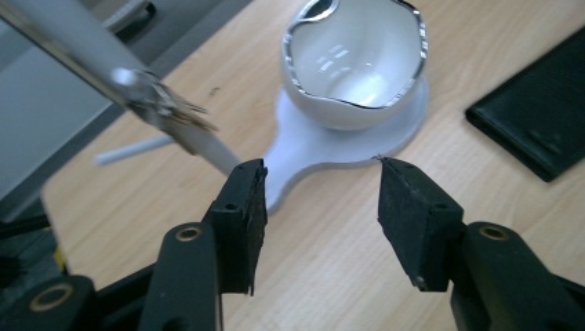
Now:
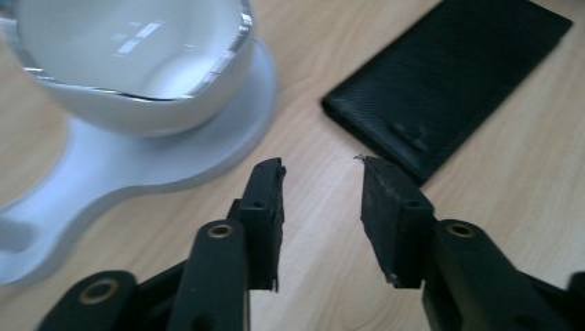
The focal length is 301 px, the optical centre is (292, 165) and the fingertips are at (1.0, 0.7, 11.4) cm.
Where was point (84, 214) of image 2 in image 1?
[294, 178]
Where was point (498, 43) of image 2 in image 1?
out of view
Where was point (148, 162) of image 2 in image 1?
[334, 147]
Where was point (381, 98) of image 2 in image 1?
[520, 110]
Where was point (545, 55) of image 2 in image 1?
out of view
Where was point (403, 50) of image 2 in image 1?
[543, 71]
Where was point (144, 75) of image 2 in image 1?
[330, 83]
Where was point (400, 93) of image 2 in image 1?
[538, 106]
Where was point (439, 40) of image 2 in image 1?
[579, 63]
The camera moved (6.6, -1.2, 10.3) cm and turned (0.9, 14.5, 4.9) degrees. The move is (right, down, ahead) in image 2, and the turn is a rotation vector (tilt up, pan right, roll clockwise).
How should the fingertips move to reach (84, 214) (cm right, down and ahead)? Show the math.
In image 1: (294, 178)
Lens distortion: small
Corrected for the turn = (294, 178) rotated by (-0.9, -14.5, -4.9) degrees = (218, 186)
Shift in x = 218 - 84 = 134 px
Pixels from centre = 218 - 292 = -74 px
Depth = (focal length * move right - pixels from centre * move ahead) / shift = (301 * 6.6 - (-74) * 10.3) / 134 = (1986.6 - (-762.2)) / 134 = 2748.8 / 134 = 20.5 cm
Right of the camera = (x - centre x) * depth / focal length = (84 - 292) * 20.5 / 301 = -14.2 cm
Down from the camera = (y - centre y) * depth / focal length = (214 - 165) * 20.5 / 301 = 3.3 cm
From the fingertips = (right, down, depth) - fingertips = (-14.2, 3.3, 20.5) - (1.0, 0.7, 11.4) = (-15.2, 2.6, 9.1) cm
Is that point where the fingertips would close? no
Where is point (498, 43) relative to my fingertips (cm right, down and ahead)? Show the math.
In image 1: out of view, so can't triangulate
Depth by eye: about 23.5 cm
Right of the camera: about 16.3 cm
Down from the camera: about -9.7 cm
From the fingertips = (right, down, depth) - fingertips = (16.3, -9.7, 23.5) - (1.0, 0.7, 11.4) = (15.3, -10.4, 12.1) cm
Is that point where the fingertips would close? no
